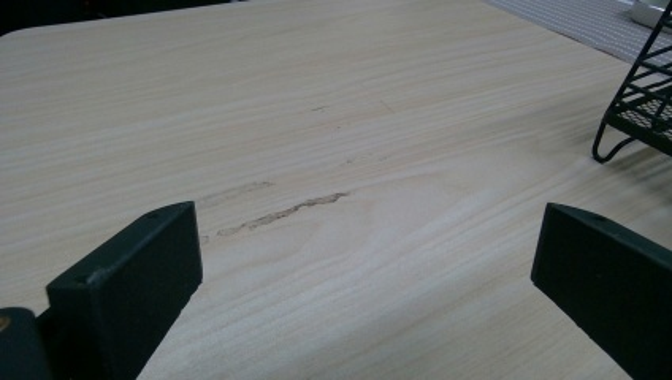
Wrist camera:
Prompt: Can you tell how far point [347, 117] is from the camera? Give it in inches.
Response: I'd say 9.2 in.

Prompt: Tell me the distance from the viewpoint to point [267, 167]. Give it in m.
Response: I'd say 0.198 m.

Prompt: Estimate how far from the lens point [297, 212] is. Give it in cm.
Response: I'd say 17.4 cm.

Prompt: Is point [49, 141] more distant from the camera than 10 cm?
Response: Yes.

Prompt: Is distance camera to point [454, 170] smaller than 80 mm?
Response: No.

